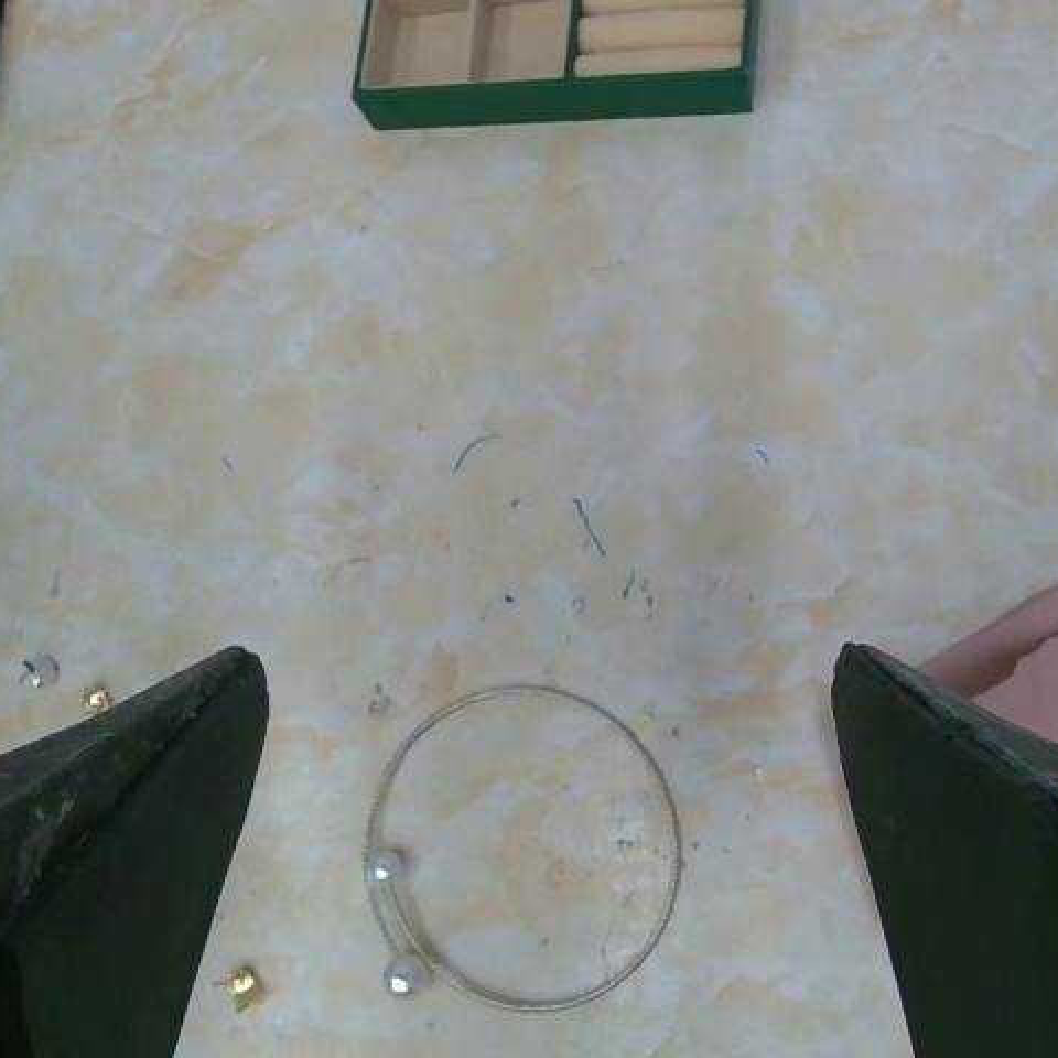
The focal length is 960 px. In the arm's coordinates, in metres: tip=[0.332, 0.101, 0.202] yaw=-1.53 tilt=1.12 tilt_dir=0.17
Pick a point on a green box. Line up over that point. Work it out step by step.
Green box: at (466, 60)
Going straight down, the gripper lands at: (687, 722)
Error right in the picture ≈ -0.083 m
Error up in the picture ≈ 0.266 m
Picture right, in the arm's axes = (cos(yaw), sin(yaw)) = (cos(-1.53), sin(-1.53)) = (0.041, -0.999)
Picture up, in the arm's axes = (-sin(yaw), cos(yaw)) = (0.999, 0.041)
Move = error right · picture right + error up · picture up = -0.083 · (0.041, -0.999) + 0.266 · (0.999, 0.041) = (0.262, 0.094) m
Goal = tip + move = (0.332, 0.101) + (0.262, 0.094) = (0.594, 0.195) m
Length of the move = √(0.262² + 0.094²) = 0.278 m
Lined up before the move (within 0.02 m)? 0.278 ≥ 0.02, so no
